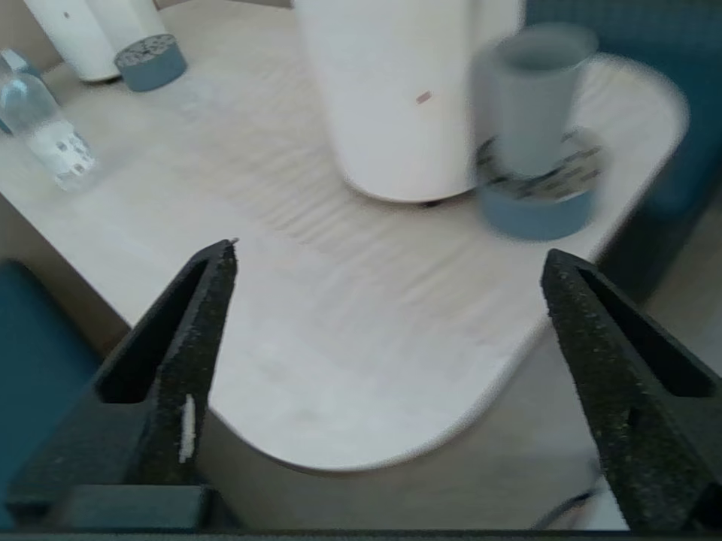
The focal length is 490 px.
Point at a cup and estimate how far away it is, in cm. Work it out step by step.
Location: (539, 58)
Edges: (493, 83), (570, 108)
Apparent size = √((570 - 493)² + (108 - 83)²) = 81 px
Real size ≈ 6.9 cm
Depth = focal length · real size / apparent size = 490 · 6.9 / 81 = 41.7 cm
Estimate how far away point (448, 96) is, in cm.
43.4
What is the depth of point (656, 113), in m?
0.57
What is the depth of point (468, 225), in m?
0.51
